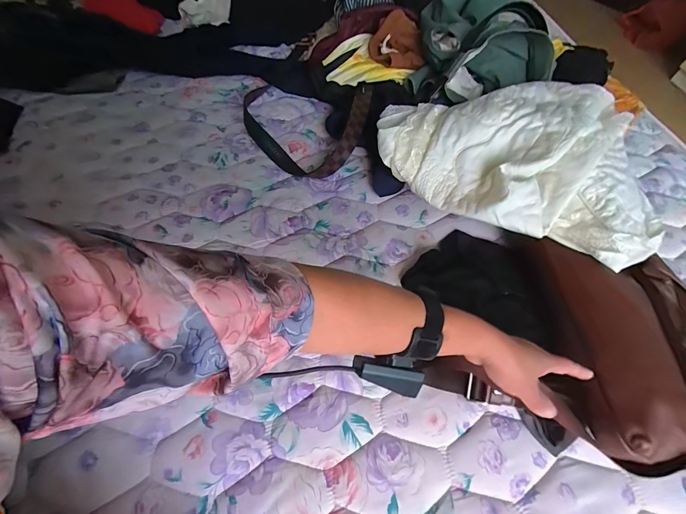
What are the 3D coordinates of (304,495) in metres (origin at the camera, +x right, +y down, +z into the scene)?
(-0.047, 0.292, 0.385)

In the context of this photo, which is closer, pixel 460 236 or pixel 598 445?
pixel 598 445

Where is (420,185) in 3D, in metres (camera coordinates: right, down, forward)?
(0.126, -0.116, 0.510)

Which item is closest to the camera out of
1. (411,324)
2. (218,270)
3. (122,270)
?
(122,270)

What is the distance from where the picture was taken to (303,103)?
2.436 ft

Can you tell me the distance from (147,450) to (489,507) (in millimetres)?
435

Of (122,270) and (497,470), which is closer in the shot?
(122,270)

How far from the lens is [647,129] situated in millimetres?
760

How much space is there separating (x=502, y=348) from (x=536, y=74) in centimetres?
52.2

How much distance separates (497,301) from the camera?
483mm

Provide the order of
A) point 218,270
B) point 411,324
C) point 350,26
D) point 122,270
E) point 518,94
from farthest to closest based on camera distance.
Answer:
point 350,26 > point 518,94 > point 411,324 > point 218,270 > point 122,270

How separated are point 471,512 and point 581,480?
0.488 feet

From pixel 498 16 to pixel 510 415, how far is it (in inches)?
25.09

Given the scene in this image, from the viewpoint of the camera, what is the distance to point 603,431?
36.4cm

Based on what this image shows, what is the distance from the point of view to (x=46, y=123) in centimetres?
65.5

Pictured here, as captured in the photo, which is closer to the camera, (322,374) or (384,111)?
(322,374)

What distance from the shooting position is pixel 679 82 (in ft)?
5.344

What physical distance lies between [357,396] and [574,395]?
0.941ft

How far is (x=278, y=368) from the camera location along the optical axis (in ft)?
1.485

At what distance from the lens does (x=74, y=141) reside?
2.099 feet

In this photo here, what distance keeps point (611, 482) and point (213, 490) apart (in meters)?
0.500

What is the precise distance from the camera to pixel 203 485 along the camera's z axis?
0.387 meters

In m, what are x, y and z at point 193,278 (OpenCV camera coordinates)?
(-0.086, 0.013, 0.182)
